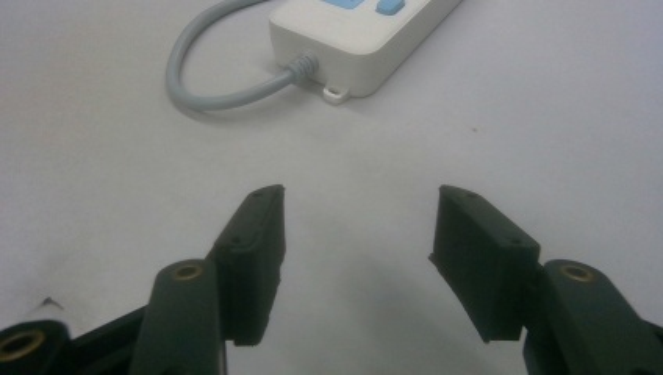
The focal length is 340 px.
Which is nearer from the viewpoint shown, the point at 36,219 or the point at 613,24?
the point at 36,219

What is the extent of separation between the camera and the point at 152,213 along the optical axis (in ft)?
0.496

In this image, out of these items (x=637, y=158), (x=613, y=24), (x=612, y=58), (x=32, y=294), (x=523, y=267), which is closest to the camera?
(x=523, y=267)

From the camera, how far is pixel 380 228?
0.479ft

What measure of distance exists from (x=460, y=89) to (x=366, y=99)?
55mm

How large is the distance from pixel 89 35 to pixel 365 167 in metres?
0.217

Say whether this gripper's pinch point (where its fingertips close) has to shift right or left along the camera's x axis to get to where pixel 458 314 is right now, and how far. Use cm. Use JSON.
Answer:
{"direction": "right", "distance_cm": 3.9}

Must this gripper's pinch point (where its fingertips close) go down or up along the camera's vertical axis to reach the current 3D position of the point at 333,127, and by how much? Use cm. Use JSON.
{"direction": "up", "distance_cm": 3.8}

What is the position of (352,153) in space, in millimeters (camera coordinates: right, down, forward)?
(11, -17, 169)

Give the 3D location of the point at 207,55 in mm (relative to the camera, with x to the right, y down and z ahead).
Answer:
(-79, -85, 217)

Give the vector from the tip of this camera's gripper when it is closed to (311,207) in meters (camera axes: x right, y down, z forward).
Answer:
(-0.017, 0.002, 0.040)

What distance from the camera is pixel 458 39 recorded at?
22.4 centimetres

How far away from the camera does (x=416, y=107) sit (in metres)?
0.188

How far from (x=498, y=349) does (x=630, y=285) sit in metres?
0.062

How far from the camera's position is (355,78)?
178 millimetres

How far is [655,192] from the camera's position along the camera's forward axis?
0.509ft

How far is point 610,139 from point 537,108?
3.8 cm

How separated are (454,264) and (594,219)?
104 mm

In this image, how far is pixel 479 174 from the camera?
0.161 meters

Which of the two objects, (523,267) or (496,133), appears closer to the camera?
(523,267)

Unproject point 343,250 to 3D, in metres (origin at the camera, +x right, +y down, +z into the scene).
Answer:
(0.005, 0.026, 0.141)

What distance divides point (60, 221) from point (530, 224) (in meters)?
0.207

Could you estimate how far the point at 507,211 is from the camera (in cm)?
15.0

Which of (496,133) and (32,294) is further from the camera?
(496,133)

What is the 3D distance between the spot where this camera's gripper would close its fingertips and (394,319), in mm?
47

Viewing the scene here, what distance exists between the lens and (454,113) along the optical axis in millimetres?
185

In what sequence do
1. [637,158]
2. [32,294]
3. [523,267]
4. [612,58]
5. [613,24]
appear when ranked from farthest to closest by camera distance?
1. [613,24]
2. [612,58]
3. [637,158]
4. [32,294]
5. [523,267]
